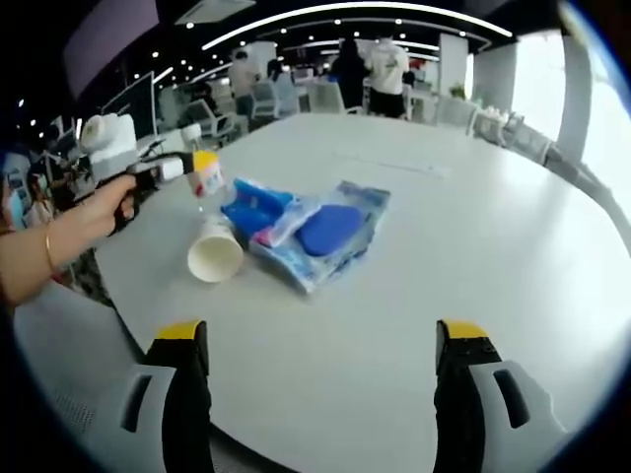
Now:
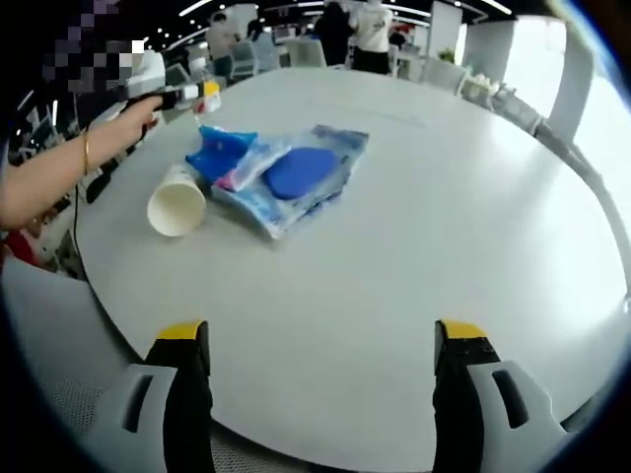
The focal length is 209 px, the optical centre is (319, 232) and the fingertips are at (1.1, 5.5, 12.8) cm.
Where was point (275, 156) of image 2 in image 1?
[307, 214]
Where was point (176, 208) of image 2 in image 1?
[216, 258]
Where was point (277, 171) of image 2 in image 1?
[309, 229]
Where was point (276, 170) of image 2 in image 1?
[308, 228]
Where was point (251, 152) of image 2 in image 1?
[287, 212]
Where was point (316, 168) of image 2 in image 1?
[344, 225]
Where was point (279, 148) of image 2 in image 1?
[310, 207]
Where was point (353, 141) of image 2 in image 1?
[376, 198]
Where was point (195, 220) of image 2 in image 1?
[233, 269]
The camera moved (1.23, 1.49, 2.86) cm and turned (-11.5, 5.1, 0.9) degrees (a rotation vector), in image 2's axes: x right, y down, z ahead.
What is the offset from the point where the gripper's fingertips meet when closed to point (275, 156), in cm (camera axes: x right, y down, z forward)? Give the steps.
Match in image 1: (307, 214)
Lens distortion: too large to triangulate
Depth by eye ≈ 23.1 cm
Right of the camera ≈ -5.2 cm
Down from the camera ≈ -8.9 cm
Offset = (right, down, depth) − fingertips = (-5.2, -8.9, 23.1) − (1.1, 5.5, 12.8) = (-6.3, -14.4, 10.3) cm
Between the fingers? no
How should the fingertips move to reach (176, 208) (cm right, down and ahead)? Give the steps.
Match in image 1: (216, 258)
Lens distortion: too large to triangulate
Depth by eye ≈ 19.1 cm
Right of the camera ≈ -15.8 cm
Down from the camera ≈ -2.6 cm
Offset = (right, down, depth) − fingertips = (-15.8, -2.6, 19.1) − (1.1, 5.5, 12.8) = (-16.9, -8.1, 6.3) cm
Between the fingers? no
